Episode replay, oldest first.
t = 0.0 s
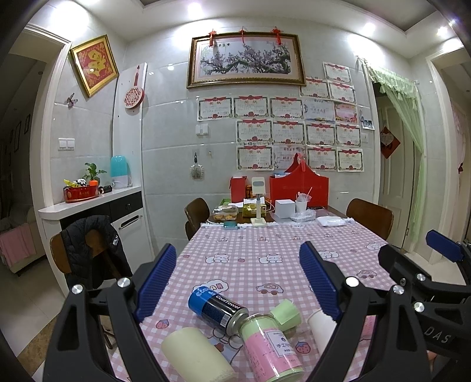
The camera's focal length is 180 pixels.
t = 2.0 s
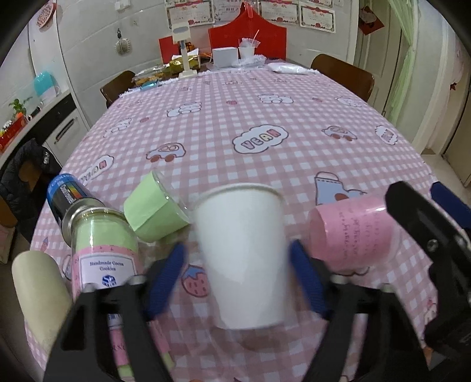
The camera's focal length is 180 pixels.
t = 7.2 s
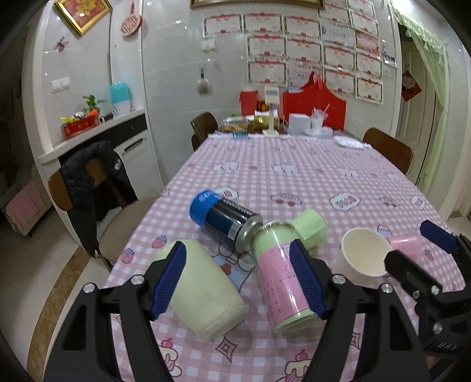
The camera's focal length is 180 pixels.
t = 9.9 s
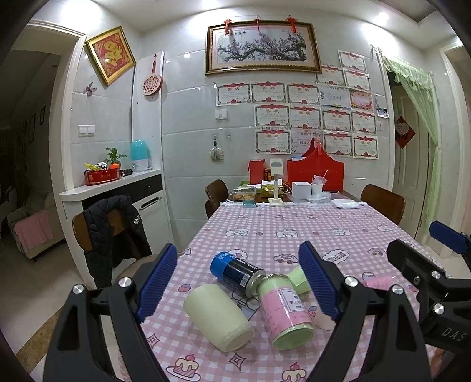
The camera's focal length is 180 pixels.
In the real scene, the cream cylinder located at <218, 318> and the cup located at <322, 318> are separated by 0.19 metres, point to point.
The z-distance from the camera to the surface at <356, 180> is 1.30 metres.
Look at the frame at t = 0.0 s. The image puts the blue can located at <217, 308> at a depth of 0.28 metres.
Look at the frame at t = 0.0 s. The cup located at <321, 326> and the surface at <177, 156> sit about 1.43 metres from each other.
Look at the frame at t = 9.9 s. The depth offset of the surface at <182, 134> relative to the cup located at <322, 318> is 1.19 metres.
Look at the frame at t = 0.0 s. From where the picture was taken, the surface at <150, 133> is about 1.36 metres away.
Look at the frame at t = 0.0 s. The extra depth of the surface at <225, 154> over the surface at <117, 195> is 0.26 metres.
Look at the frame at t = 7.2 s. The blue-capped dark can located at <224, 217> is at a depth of 0.26 metres.
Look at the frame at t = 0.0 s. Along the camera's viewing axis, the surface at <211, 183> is 1.41 metres out.
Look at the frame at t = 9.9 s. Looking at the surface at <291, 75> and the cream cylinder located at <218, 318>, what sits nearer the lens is the cream cylinder located at <218, 318>.
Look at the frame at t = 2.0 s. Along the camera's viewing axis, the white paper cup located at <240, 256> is 0.10 metres out.
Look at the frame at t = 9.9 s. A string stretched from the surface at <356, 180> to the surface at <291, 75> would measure 1.02 metres.
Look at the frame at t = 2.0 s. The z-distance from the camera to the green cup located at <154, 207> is 0.13 metres.
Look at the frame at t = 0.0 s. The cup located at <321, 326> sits 0.22 metres from the camera.
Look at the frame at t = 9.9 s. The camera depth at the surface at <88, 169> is 0.93 metres.
